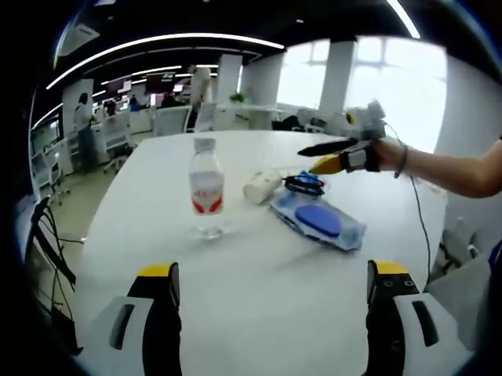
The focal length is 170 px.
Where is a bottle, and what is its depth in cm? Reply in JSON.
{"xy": [206, 176], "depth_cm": 21.7}
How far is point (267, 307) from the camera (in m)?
0.189
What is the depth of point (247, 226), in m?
0.322
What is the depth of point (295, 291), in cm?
21.3
